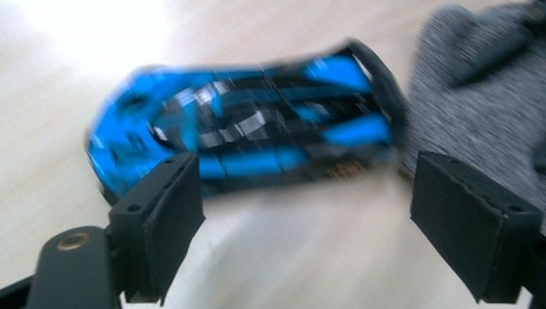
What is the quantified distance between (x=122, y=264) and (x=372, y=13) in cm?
23.4

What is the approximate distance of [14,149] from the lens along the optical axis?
15.6cm

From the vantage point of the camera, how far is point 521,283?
0.061 m

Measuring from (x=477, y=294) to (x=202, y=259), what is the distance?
10.4cm

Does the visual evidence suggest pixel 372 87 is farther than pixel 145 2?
No

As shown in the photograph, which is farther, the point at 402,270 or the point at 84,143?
the point at 84,143

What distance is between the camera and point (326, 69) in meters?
0.153

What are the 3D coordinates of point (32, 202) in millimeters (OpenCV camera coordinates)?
(-113, 23, 143)

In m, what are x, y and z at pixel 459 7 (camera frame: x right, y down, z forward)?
(0.116, -0.091, 0.184)

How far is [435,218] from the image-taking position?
0.274 feet

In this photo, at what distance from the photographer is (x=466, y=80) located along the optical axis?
168 mm

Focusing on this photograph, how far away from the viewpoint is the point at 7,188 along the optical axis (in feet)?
0.479

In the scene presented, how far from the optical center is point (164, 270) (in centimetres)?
7.3

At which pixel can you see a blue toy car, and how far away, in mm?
(237, 131), 132 mm

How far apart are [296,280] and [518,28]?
0.577 ft

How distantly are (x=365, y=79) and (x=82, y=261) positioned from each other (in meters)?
0.138

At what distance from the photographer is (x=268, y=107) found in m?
0.138

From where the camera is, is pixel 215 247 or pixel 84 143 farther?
pixel 84 143
